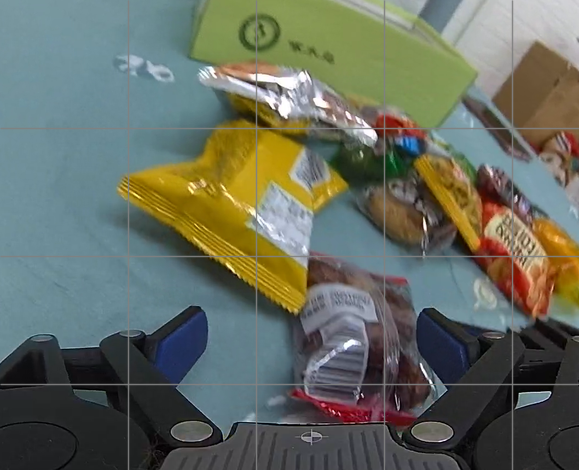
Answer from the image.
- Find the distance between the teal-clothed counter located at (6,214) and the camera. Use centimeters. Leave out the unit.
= 16.3
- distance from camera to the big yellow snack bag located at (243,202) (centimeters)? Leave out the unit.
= 17.6
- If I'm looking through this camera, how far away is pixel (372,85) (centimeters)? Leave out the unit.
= 37.2
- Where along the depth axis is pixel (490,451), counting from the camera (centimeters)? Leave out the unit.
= 5.3
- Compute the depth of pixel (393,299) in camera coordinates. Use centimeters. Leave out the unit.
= 19.2
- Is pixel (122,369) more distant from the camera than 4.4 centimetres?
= Yes.
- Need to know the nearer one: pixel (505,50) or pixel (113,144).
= pixel (113,144)
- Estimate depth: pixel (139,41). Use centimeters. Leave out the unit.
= 31.3
